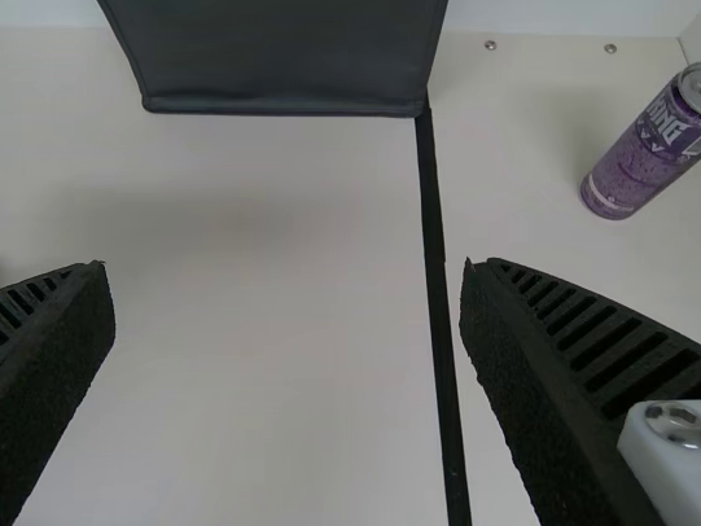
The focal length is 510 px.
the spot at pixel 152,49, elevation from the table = 8.0 centimetres
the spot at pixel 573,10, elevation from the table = 3.2 centimetres
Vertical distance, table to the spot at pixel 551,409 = 35.7 centimetres
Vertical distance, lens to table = 43.4 centimetres
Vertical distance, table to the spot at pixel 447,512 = 0.0 centimetres
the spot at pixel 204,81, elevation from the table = 3.9 centimetres
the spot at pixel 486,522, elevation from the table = 0.0 centimetres
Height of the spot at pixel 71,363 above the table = 33.8 centimetres
